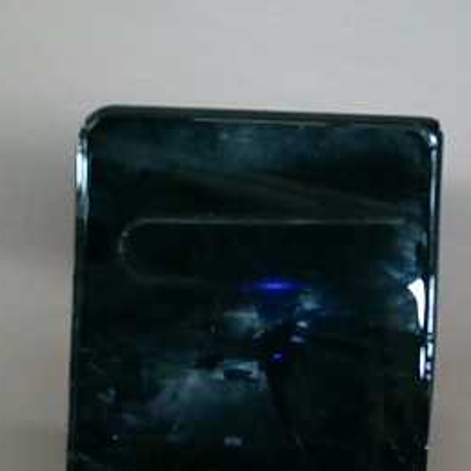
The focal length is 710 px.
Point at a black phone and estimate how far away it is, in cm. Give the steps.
Position in the image: (255, 291)
Endpoints: (71, 392), (429, 403)
Apparent span = sqrt((429 - 71)^2 + (403 - 392)^2) = 358 px
True span ≈ 6.7 cm
Distance from the camera = focal length * true span / apparent span = 710 * 6.7 / 358 = 13.3 cm
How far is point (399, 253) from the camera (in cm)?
12.8
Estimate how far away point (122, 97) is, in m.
0.190
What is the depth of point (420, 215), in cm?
12.9
